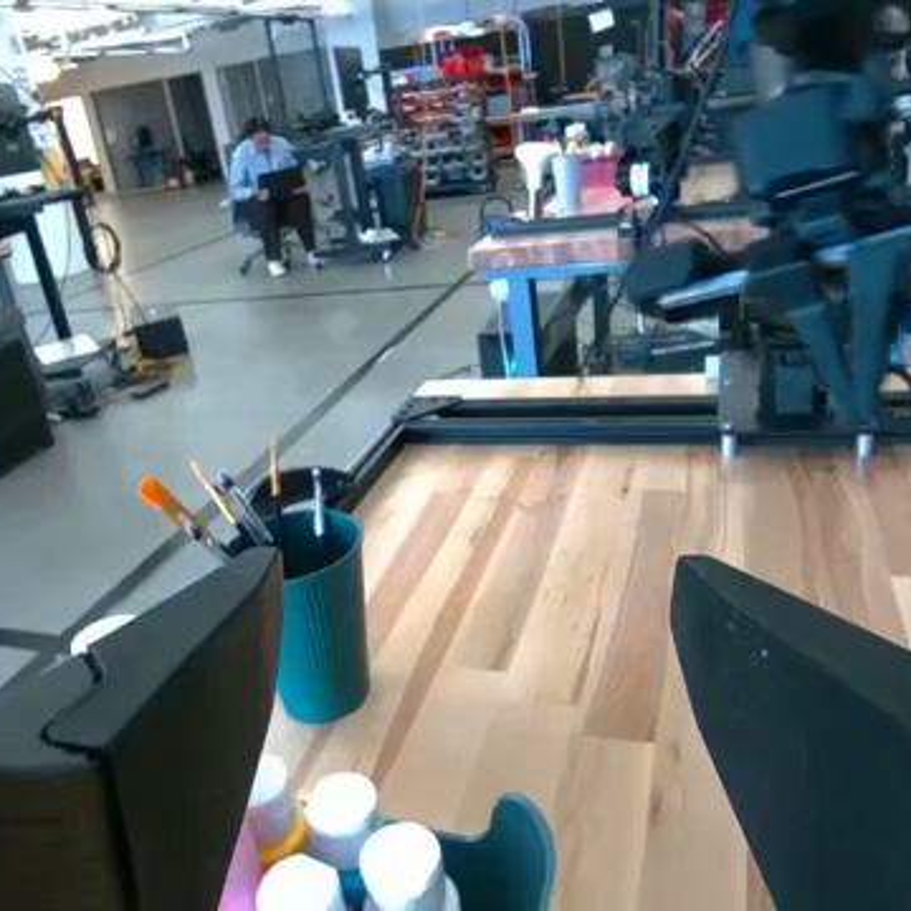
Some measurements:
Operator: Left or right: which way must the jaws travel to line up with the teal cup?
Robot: Left
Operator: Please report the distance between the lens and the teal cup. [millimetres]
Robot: 470 millimetres
